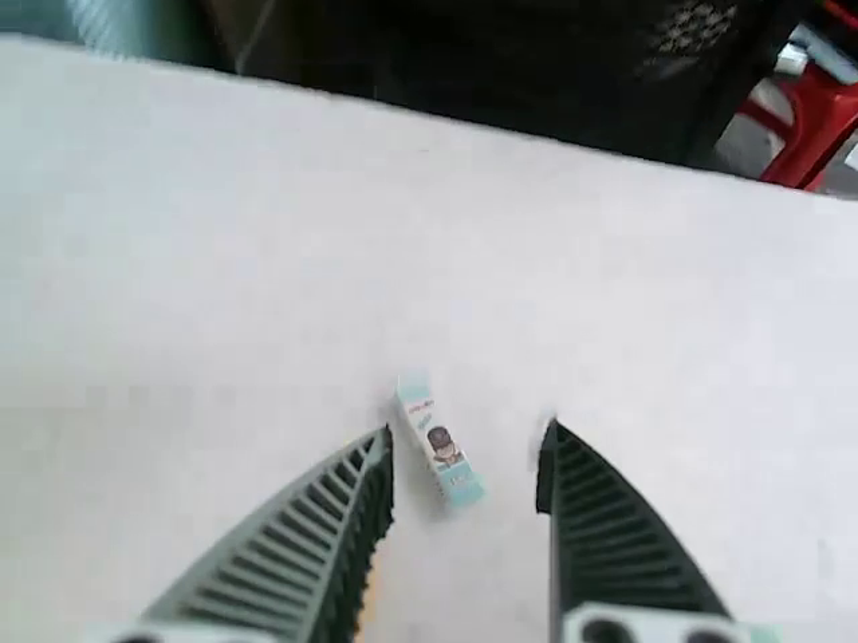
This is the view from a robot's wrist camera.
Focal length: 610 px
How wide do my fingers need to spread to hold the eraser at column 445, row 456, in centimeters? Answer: 1.4 centimeters
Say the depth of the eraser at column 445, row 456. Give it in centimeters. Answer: 24.6 centimeters
